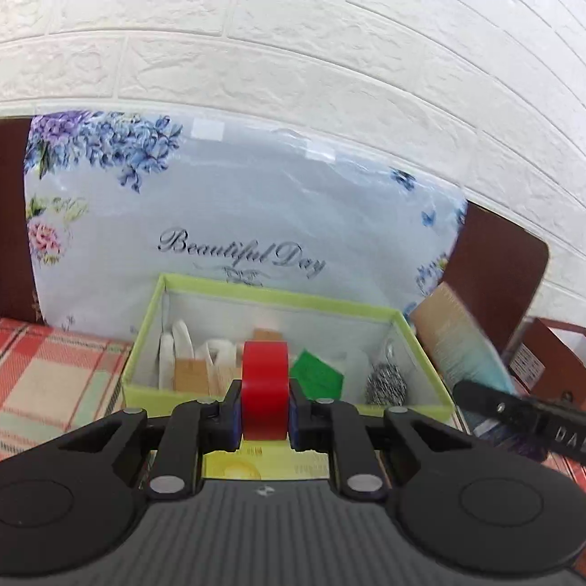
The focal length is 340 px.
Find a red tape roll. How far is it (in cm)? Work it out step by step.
Location: (265, 369)
Edge pixels: (241, 390), (288, 390)
Size in pixels = 288 - 241 = 47 px
Real size ≈ 1.8 cm
Depth = focal length × real size / size in pixels = 340 × 1.8 / 47 = 13.0 cm
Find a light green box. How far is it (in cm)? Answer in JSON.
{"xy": [326, 326], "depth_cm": 38.5}
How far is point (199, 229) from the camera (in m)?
0.321
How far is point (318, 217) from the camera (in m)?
0.325
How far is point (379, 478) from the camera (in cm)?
6.0
